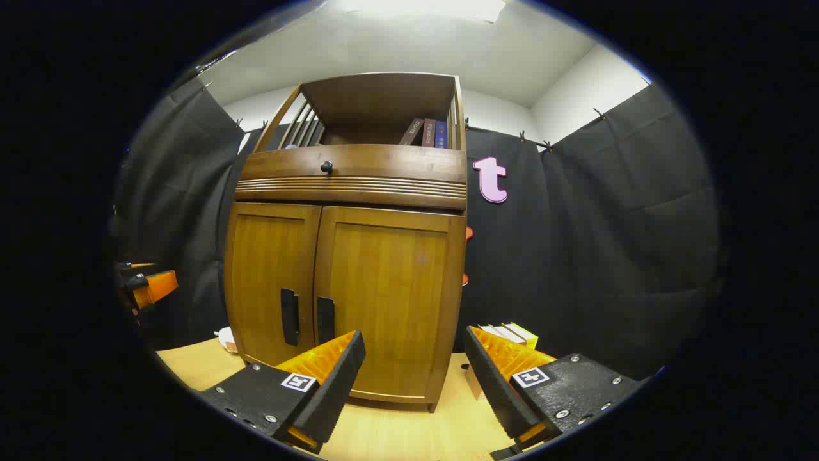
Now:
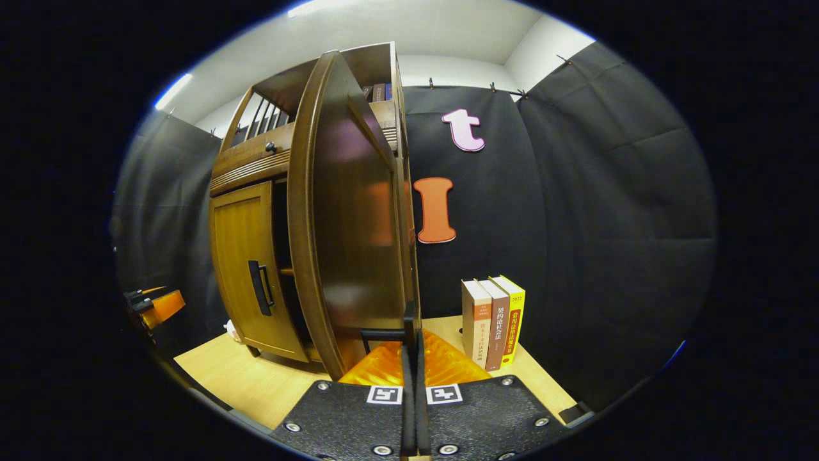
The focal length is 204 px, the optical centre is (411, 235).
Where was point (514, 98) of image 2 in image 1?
[539, 150]
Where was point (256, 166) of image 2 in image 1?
[305, 183]
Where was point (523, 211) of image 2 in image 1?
[532, 263]
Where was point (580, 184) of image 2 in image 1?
[587, 242]
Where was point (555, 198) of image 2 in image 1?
[561, 253]
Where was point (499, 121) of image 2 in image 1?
[523, 174]
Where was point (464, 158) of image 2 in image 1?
[486, 208]
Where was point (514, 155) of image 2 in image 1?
[532, 210]
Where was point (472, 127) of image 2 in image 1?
[499, 177]
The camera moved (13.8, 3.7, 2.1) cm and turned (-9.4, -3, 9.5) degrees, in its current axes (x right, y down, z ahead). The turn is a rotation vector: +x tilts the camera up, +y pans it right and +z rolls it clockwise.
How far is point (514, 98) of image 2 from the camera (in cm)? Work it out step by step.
Match in image 1: (539, 150)
Lens distortion: too large to triangulate
Depth ~ 89.1 cm
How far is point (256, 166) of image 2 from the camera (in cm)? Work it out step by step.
Match in image 1: (305, 183)
Lens distortion: too large to triangulate
Depth ~ 36.5 cm
